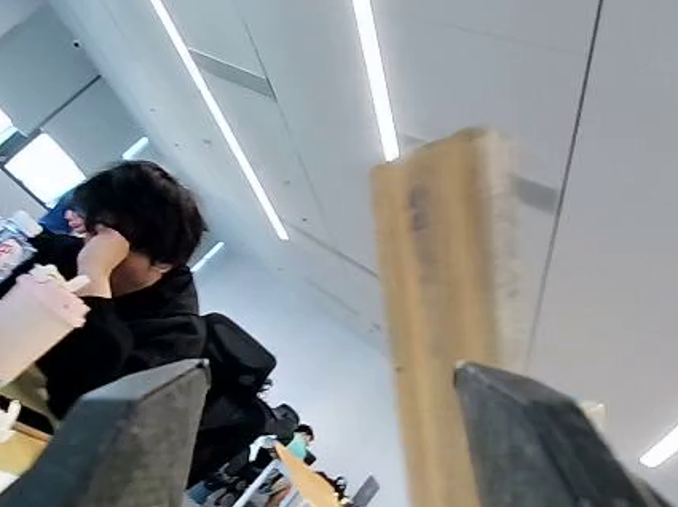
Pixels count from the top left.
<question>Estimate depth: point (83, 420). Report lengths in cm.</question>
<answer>Somewhere near 6.2cm.</answer>
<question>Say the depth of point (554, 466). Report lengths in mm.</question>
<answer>Somewhere near 59mm.</answer>
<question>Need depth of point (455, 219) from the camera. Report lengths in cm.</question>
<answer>Estimated at 12.6cm.</answer>
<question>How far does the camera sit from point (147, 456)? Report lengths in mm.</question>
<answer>Maybe 66mm.</answer>
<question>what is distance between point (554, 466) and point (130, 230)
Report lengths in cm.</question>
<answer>Around 92.1cm, point to point.</answer>
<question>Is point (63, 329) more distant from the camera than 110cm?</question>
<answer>No</answer>
